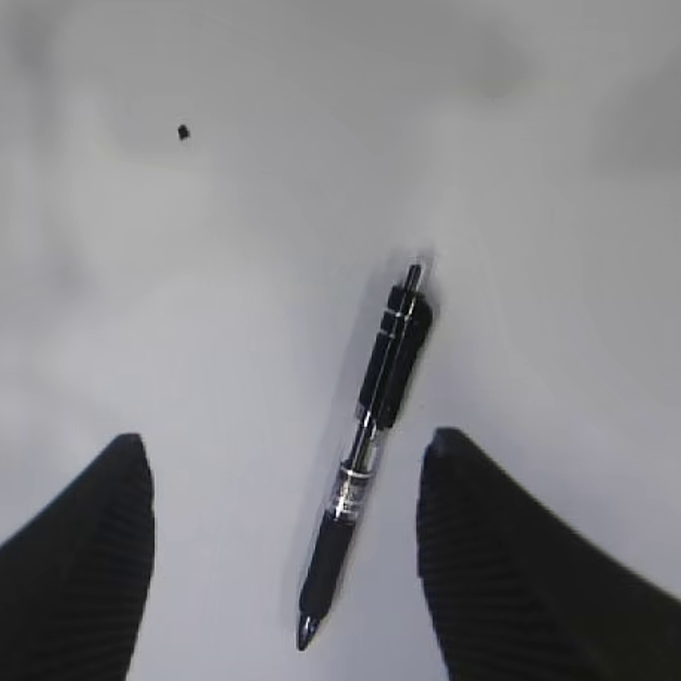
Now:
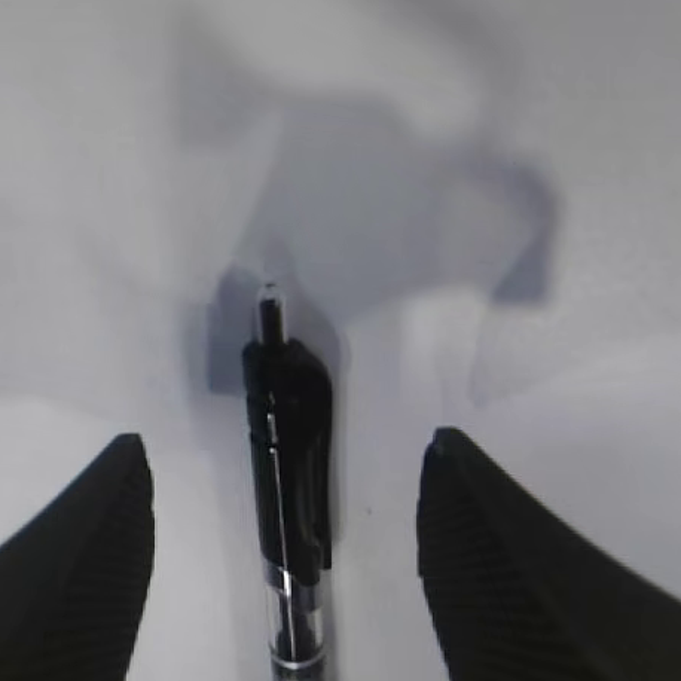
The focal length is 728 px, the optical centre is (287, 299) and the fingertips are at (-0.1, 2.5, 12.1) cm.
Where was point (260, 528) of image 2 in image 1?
[363, 384]
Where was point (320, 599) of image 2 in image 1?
[379, 442]
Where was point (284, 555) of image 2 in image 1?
[372, 403]
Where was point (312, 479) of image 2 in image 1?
[400, 370]
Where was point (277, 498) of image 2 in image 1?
[380, 369]
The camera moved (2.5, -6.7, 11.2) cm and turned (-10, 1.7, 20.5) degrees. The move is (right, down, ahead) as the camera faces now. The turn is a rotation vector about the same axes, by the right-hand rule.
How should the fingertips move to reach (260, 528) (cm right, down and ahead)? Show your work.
In image 1: (363, 384)
Lens distortion: small
Without the rotation = (363, 384) rotated by (10, -1.7, -20.5) degrees = (344, 231)
Parallax in y = 231 - 528 = -297 px
Pixels from centre = 231 - 299 = -68 px
Depth = (focal length · move down - pixels from centre · move ahead) / parallax = (728 · (-6.7) - (-68) · 11.2) / (-297) = (-4877.6 - (-761.6)) / (-297) = -4116 / (-297) = 13.9 cm
Right of the camera = (x - centre x) · depth / focal length = (260 - 287) · 13.9 / 728 = -0.5 cm
Down from the camera = (y - centre y) · depth / focal length = (528 - 299) · 13.9 / 728 = 4.4 cm
Offset = (right, down, depth) - fingertips = (-0.5, 4.4, 13.9) - (-0.1, 2.5, 12.1) = (-0.4, 1.9, 1.8) cm
Between the fingers? no
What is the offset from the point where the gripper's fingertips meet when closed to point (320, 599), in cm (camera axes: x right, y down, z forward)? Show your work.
In image 1: (379, 442)
Lens distortion: small
Without the rotation = (379, 442) rotated by (10, -1.7, -20.5) degrees = (377, 279)
Parallax in y = 279 - 599 = -320 px
Pixels from centre = 279 - 299 = -20 px
Depth = (focal length · move down - pixels from centre · move ahead) / parallax = (728 · (-6.7) - (-20) · 11.2) / (-320) = (-4877.6 - (-224)) / (-320) = -4653.6 / (-320) = 14.5 cm
Right of the camera = (x - centre x) · depth / focal length = (320 - 287) · 14.5 / 728 = 0.7 cm
Down from the camera = (y - centre y) · depth / focal length = (599 - 299) · 14.5 / 728 = 6.0 cm
Offset = (right, down, depth) - fingertips = (0.7, 6.0, 14.5) - (-0.1, 2.5, 12.1) = (0.8, 3.5, 2.4) cm
Between the fingers? no
